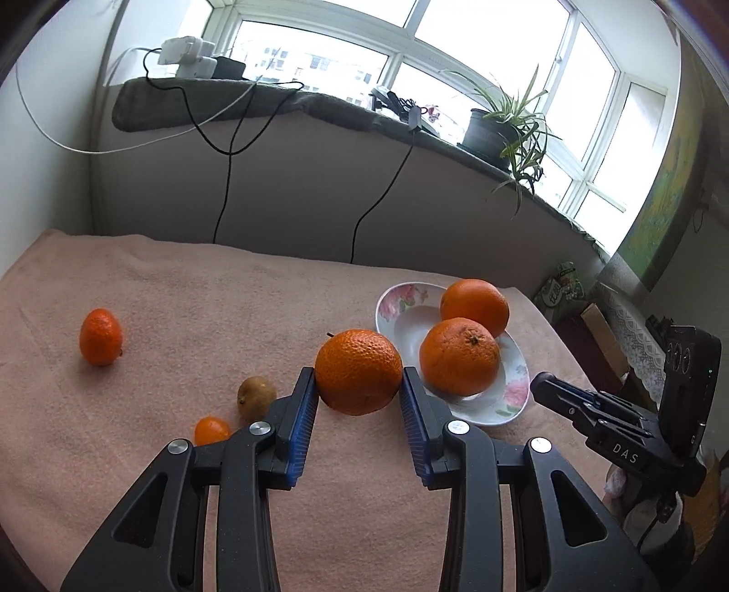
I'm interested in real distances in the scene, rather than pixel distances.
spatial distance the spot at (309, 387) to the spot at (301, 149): 37.6cm
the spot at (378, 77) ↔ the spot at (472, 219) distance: 89.3cm
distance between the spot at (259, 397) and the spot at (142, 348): 10.9cm
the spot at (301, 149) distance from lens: 36.6cm
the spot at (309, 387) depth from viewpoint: 10.3cm
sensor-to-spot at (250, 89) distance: 28.8cm
